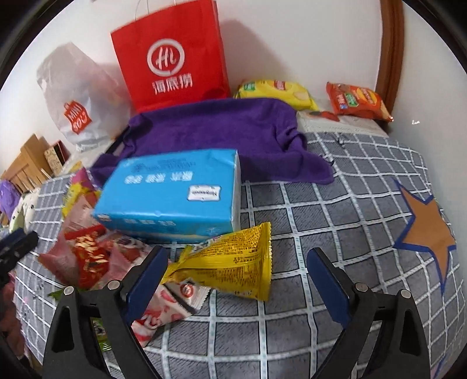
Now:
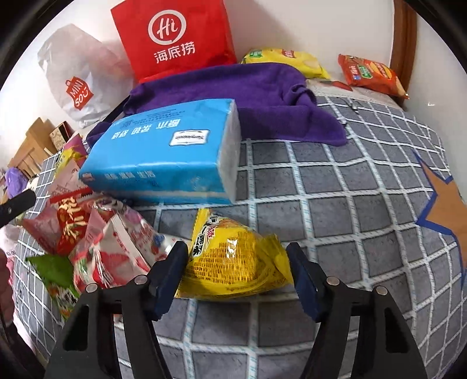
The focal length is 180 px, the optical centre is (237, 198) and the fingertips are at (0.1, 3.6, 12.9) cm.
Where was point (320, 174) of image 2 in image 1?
[310, 213]
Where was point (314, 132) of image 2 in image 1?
[304, 173]
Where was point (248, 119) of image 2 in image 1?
[247, 165]
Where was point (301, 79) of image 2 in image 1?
[293, 118]
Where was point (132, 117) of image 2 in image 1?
[141, 160]
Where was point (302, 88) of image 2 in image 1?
[294, 130]
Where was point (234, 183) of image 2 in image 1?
[239, 226]
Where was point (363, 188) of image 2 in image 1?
[346, 222]
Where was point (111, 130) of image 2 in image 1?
[122, 171]
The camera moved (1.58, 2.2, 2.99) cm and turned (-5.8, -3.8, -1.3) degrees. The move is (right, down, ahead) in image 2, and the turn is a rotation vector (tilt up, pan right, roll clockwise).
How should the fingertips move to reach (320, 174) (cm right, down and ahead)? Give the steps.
Match in image 1: (310, 213)
Lens distortion: too large to triangulate
Depth ~ 15.4 cm
Right of the camera ~ 7.8 cm
Down from the camera ~ -2.2 cm
Offset = (right, down, depth) - fingertips = (7.8, -2.2, 15.4) - (0.1, 3.6, 12.9) = (7.7, -5.8, 2.5) cm
If I closed now, would that point be between the fingertips? no
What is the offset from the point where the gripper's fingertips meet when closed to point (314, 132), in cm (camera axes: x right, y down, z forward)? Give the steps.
Match in image 1: (304, 173)
Lens distortion: too large to triangulate
Depth ~ 17.3 cm
Right of the camera ~ 8.4 cm
Down from the camera ~ -7.1 cm
Offset = (right, down, depth) - fingertips = (8.4, -7.1, 17.3) - (0.1, 3.6, 12.9) = (8.3, -10.7, 4.4) cm
If I closed now, would that point be between the fingertips? no
